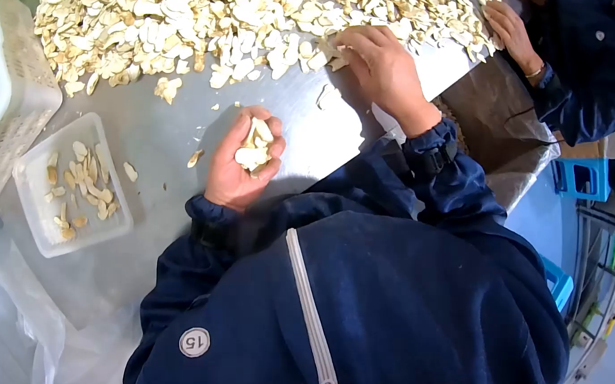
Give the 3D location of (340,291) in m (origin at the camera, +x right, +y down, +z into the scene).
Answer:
(0.028, 0.077, 0.205)

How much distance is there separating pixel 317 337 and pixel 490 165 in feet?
3.197

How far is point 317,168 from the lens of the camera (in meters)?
0.403

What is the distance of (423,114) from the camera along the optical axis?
0.313 m

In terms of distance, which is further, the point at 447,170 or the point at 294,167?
the point at 294,167

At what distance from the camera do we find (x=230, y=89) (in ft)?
1.191

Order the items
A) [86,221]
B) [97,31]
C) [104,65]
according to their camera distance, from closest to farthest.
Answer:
[97,31] < [104,65] < [86,221]

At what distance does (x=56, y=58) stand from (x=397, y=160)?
0.583 m

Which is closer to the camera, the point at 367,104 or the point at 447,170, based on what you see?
the point at 447,170

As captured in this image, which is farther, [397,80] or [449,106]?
[449,106]

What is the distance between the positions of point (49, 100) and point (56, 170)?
129mm

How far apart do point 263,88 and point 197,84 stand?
9.7 centimetres

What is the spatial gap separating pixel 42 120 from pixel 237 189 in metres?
0.374

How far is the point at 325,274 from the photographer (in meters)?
0.219

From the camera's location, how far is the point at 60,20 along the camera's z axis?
239mm

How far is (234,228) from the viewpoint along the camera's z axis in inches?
14.13

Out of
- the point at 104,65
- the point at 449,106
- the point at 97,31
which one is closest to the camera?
the point at 97,31

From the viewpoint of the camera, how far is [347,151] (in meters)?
0.400

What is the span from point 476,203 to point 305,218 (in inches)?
9.22

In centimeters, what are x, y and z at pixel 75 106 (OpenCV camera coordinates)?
(-38.1, -14.5, 32.1)

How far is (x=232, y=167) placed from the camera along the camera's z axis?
328 mm

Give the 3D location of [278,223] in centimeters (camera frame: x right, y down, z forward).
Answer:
(-3.9, 4.2, 37.0)

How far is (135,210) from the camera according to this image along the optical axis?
0.376 meters
